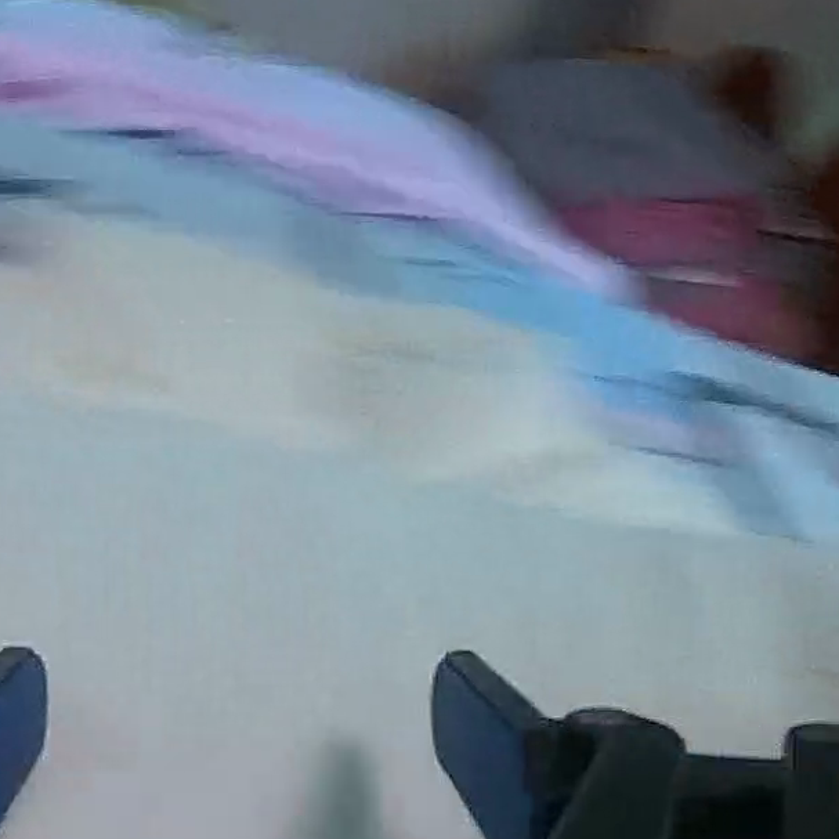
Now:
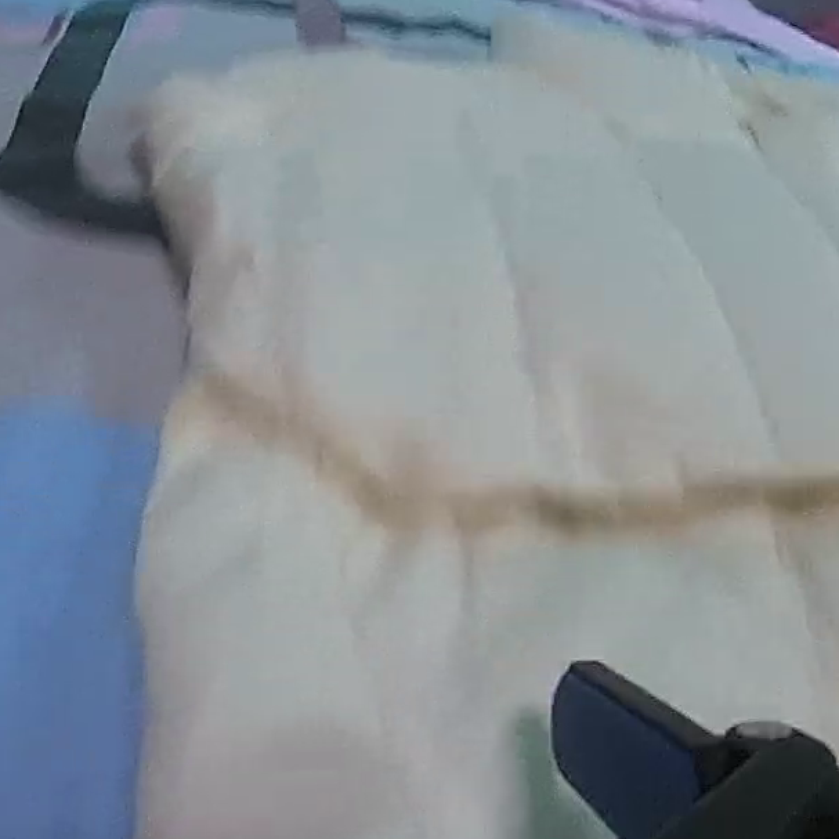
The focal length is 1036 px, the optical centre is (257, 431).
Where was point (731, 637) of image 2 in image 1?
out of view
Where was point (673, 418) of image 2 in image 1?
out of view
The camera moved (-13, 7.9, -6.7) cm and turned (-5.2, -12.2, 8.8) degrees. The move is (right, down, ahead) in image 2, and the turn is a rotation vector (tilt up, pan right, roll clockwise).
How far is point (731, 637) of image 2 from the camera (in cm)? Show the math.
Same point in image 1: out of view, so can't triangulate
Estimated depth ≈ 20.2 cm
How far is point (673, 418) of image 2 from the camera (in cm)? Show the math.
Same point in image 1: out of view, so can't triangulate
Estimated depth ≈ 25.9 cm
